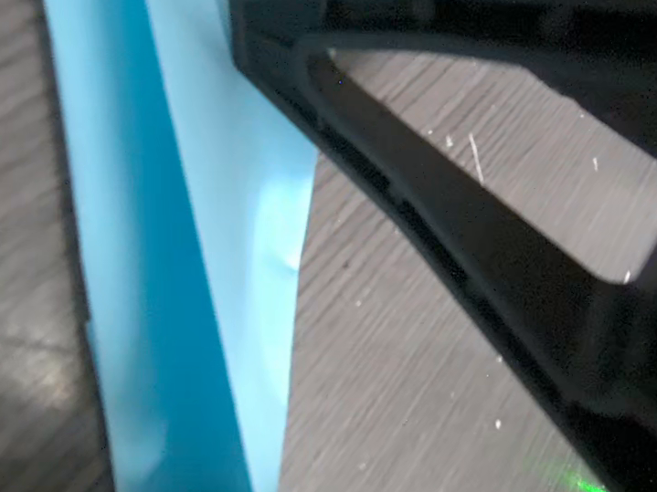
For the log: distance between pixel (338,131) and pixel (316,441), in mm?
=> 60 millimetres.
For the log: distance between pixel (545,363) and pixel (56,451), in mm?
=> 62 millimetres.
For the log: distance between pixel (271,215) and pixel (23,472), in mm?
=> 50 millimetres.
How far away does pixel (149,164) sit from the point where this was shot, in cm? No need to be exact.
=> 8 centimetres.
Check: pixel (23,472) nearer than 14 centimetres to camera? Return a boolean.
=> True
